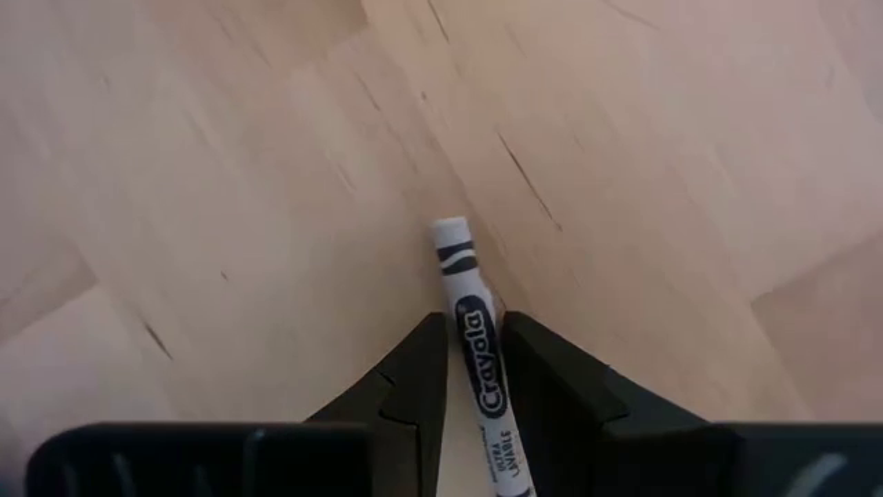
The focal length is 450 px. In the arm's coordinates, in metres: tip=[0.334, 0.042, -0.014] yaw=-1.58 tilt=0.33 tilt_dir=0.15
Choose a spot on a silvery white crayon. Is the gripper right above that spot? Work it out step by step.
Silvery white crayon: pixel (473, 312)
Spot straight below the gripper: (483, 327)
Offset right in the image ~ -0.003 m
Offset up in the image ~ 0.005 m
Image right, in the arm's axes = (cos(yaw), sin(yaw)) = (cos(-1.58), sin(-1.58)) = (-0.009, -1.000)
Image up, in the arm's axes = (-sin(yaw), cos(yaw)) = (1.000, -0.009)
Move = offset right * image right + offset up * image up = -0.003 * (-0.009, -1.000) + 0.005 * (1.000, -0.009) = (0.005, 0.003) m
Goal = tip + move = (0.334, 0.042) + (0.005, 0.003) = (0.339, 0.045) m
Distance to move = sqrt(0.005**2 + 0.003**2) = 0.006 m
Lined up (within 0.02 m)? 0.006 < 0.02, so yes
